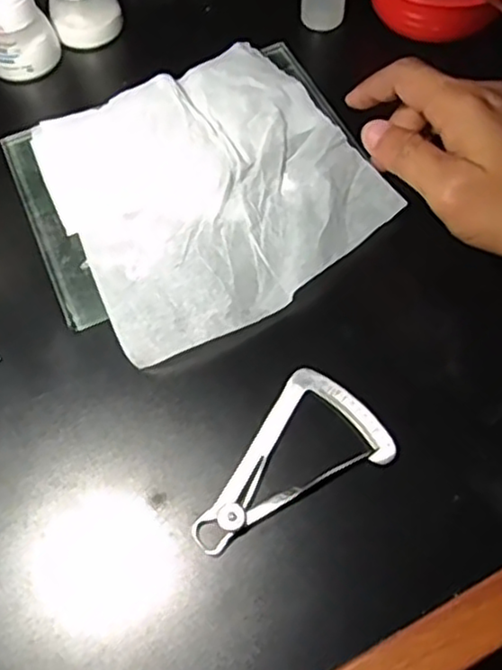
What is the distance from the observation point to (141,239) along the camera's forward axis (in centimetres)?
38.1

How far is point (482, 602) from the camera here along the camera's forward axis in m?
0.304

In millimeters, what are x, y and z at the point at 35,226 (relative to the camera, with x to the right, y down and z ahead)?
(-129, -66, 400)

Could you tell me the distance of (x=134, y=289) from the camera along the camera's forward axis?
37.0 centimetres

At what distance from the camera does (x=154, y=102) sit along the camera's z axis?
1.364ft

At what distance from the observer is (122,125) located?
41.4cm

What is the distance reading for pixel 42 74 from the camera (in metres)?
0.461

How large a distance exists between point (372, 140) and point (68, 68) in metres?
0.264

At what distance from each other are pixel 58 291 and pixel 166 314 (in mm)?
65

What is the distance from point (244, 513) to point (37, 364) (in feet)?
0.442

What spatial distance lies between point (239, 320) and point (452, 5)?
254 millimetres

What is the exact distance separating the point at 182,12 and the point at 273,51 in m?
0.087

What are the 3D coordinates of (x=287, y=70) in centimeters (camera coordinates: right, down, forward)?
(2.4, -17.9, 44.8)

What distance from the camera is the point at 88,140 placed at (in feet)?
1.354

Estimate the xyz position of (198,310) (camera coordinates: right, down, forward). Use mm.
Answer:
(-29, -15, 363)

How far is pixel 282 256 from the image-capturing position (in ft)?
1.237

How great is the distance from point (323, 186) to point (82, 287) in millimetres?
147

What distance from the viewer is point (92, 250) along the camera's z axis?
0.373m
